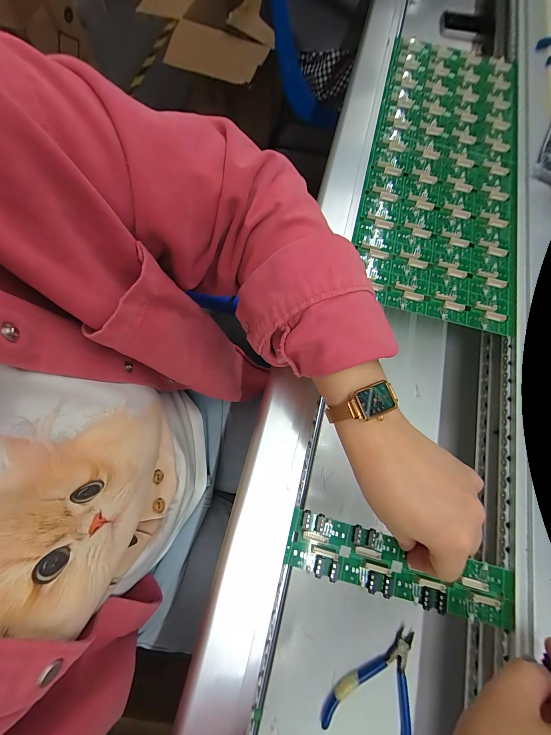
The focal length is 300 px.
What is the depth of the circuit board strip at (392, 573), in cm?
24.0
